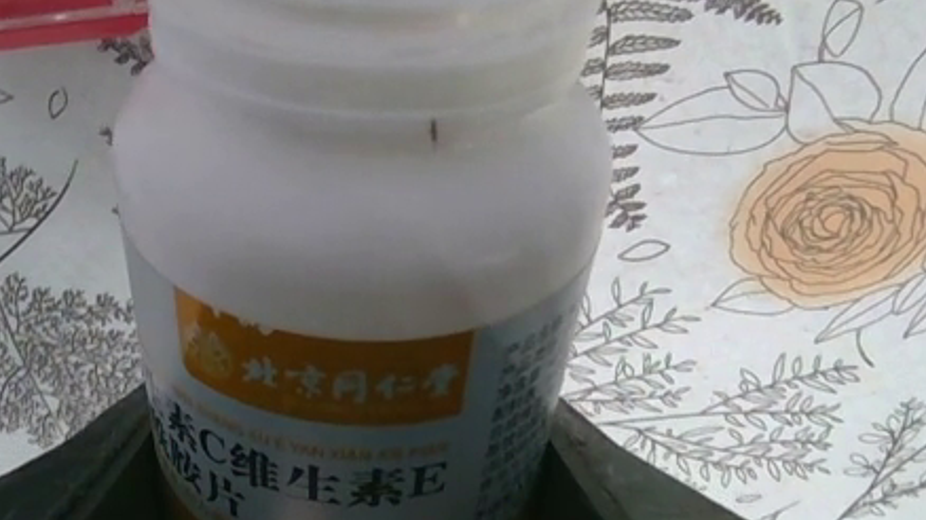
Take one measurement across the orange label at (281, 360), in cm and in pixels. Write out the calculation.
True size ≈ 2.6 cm
Edge pixels: (183, 346), (463, 387)
Apparent size = √((463 - 183)² + (387 - 346)²) = 283 px
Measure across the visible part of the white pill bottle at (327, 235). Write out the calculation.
True size ≈ 4.4 cm
Edge pixels: (128, 255), (601, 209)
Apparent size = √((601 - 128)² + (255 - 209)²) = 475 px
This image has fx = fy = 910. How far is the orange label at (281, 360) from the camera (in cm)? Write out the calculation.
Distance = focal length × true size / apparent size = 910 × 2.6 / 283 = 8.4 cm
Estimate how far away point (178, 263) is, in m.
0.08
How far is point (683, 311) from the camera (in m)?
0.19
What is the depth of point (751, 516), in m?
0.23
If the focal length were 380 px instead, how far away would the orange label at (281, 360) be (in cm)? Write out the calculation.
Distance = focal length × true size / apparent size = 380 × 2.6 / 283 = 3.5 cm
